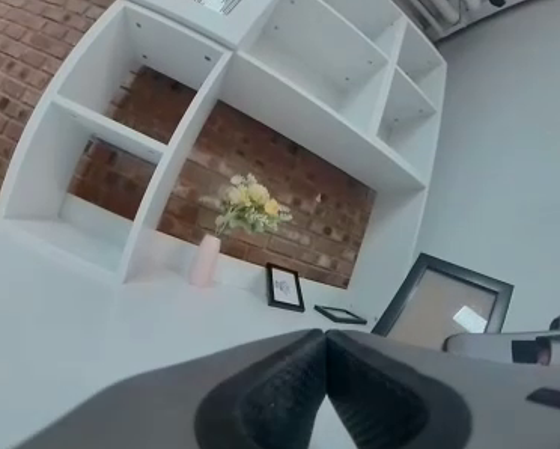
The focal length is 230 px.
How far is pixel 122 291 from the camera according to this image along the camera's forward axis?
0.342 meters

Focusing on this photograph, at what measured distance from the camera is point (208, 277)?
1.778 ft

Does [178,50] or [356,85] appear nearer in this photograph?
[178,50]

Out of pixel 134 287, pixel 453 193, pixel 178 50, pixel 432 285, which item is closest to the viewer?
pixel 432 285

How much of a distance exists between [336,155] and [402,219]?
0.312 metres

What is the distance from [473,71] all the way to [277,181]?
1.303 meters

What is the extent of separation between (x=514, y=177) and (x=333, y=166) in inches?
28.92

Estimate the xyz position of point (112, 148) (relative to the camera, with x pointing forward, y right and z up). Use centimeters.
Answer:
(58.8, -49.8, 21.4)

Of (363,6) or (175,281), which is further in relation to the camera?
(363,6)

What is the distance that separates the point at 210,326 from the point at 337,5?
1.107m

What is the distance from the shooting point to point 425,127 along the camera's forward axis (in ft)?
2.275

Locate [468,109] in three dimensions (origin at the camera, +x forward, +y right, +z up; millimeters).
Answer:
(838, 952, 600)

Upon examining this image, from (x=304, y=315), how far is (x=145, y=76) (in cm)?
85.8

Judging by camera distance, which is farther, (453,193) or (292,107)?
(453,193)

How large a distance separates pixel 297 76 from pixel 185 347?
31.90 inches

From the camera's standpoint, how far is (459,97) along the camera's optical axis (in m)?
0.904

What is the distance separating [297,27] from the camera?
0.579 metres

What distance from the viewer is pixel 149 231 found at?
49.1 cm

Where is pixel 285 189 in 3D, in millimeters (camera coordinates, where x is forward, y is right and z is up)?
(794, 17, 125)

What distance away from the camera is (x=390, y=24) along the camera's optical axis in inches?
25.19

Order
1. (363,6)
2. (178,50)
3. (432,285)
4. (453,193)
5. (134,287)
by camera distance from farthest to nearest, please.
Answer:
(453,193)
(363,6)
(178,50)
(134,287)
(432,285)

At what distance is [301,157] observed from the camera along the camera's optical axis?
2.652 ft

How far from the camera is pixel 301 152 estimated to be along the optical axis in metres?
0.807
